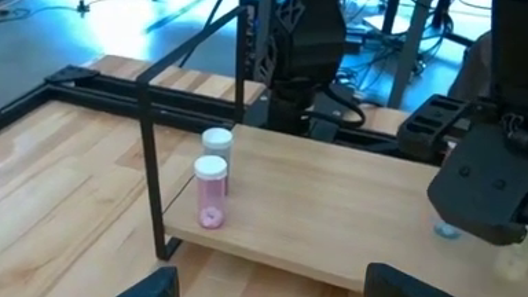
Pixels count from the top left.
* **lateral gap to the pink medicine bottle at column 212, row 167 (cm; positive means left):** +2.5
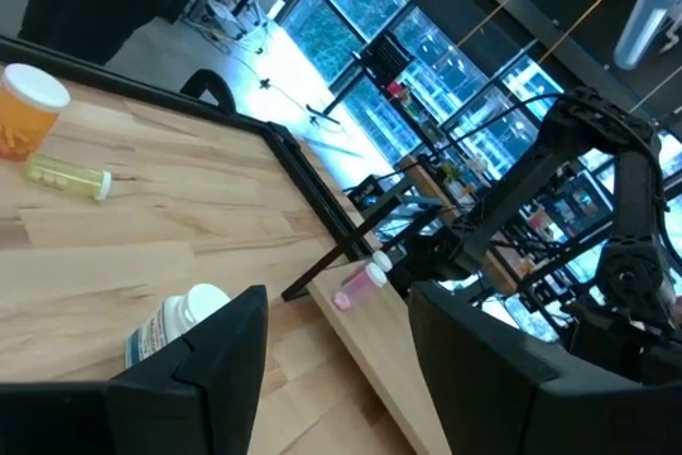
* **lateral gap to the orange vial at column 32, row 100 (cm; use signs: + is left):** +21.1
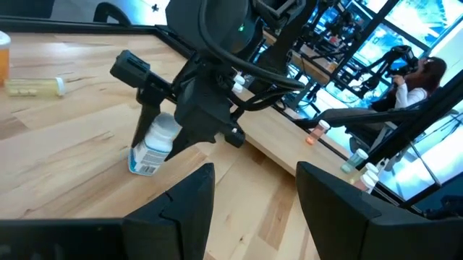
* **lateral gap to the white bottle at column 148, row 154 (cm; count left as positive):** +11.8
